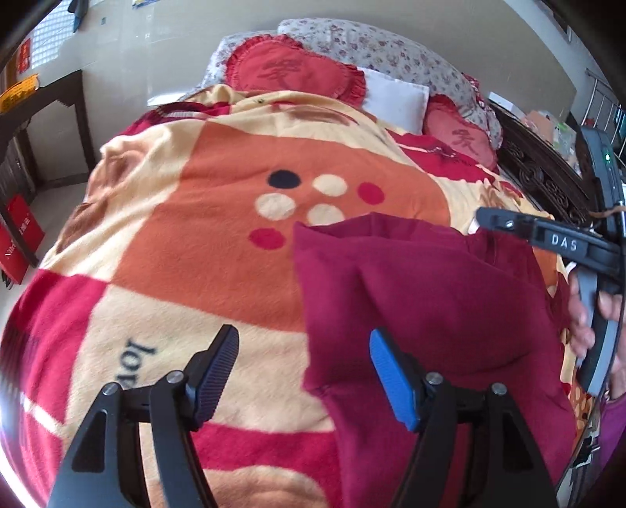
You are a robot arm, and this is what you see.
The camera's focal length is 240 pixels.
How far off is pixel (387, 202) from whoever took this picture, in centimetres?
roughly 26.0 cm
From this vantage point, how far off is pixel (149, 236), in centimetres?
roughly 18.3 cm
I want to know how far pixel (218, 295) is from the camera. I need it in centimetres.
roughly 17.7 cm
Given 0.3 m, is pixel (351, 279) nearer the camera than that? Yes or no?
yes
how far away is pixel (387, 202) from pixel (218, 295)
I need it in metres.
roughly 0.208 m
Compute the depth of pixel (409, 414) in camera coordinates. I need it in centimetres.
roughly 6.4 cm
